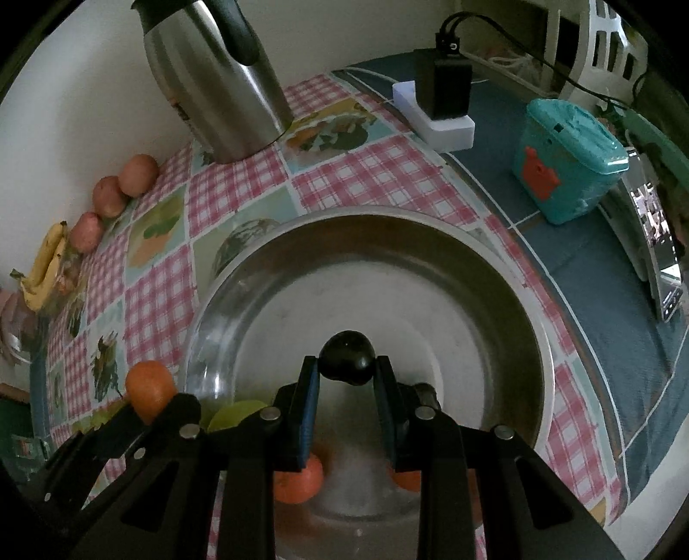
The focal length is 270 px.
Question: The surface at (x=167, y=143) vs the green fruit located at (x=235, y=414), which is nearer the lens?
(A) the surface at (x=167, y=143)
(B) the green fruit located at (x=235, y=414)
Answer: B

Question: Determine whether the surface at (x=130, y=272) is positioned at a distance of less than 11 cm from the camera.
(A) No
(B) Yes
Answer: A

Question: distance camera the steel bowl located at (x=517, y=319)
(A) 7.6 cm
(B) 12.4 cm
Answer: B

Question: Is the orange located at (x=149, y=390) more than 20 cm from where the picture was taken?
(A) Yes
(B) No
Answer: B

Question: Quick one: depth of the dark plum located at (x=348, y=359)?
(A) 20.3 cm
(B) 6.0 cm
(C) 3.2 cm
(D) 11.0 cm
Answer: D

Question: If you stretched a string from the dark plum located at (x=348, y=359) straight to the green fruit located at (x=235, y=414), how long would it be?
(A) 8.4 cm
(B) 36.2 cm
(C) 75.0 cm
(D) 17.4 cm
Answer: A

